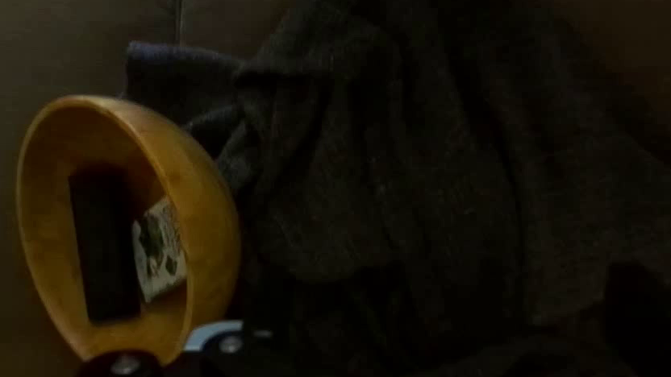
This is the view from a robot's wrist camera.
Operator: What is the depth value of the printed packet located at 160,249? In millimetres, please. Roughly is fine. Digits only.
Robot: 632
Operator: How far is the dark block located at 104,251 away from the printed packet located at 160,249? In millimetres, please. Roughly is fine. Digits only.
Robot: 62
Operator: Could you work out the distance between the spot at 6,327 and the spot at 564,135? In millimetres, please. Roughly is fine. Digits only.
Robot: 674
